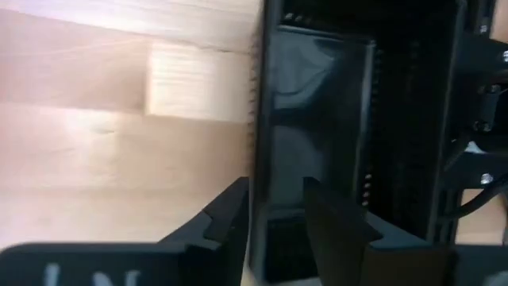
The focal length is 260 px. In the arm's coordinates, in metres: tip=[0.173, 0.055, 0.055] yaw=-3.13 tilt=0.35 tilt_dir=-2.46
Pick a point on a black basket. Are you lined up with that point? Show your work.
Black basket: at (341, 119)
Going straight down, the gripper lands at: (259, 171)
Offset right in the image ≈ 0.076 m
Offset up in the image ≈ 0.025 m
Image right, in the arm's axes = (cos(yaw), sin(yaw)) = (cos(-3.13), sin(-3.13)) = (-1.000, -0.012)
Image up, in the arm's axes = (-sin(yaw), cos(yaw)) = (0.012, -1.000)
Move = offset right × image right + offset up × image up = 0.076 × (-1.000, -0.012) + 0.025 × (0.012, -1.000) = (-0.076, -0.026) m
Goal = tip + move = (0.173, 0.055) + (-0.076, -0.026) = (0.097, 0.029) m
Length of the move = √((-0.076)² + (-0.026)²) = 0.080 m
Lined up (within 0.02 m)? 0.080 ≥ 0.02, so no
